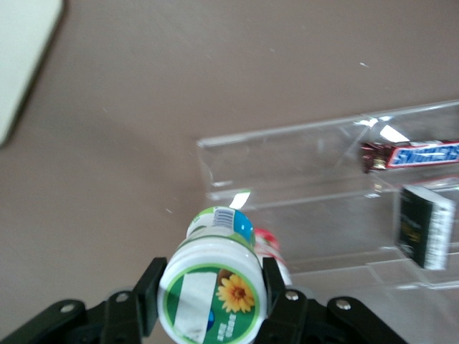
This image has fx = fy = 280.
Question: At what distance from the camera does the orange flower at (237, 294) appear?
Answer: About 129 millimetres.

